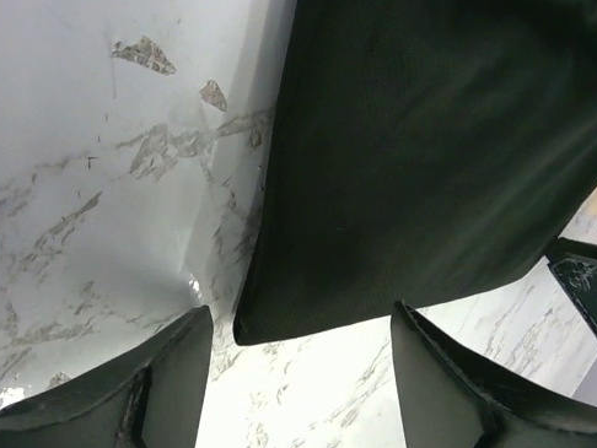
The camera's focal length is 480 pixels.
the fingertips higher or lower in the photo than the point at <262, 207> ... lower
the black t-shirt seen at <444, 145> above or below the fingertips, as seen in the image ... above
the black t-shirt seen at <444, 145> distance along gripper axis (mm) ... 67
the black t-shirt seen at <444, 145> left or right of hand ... right
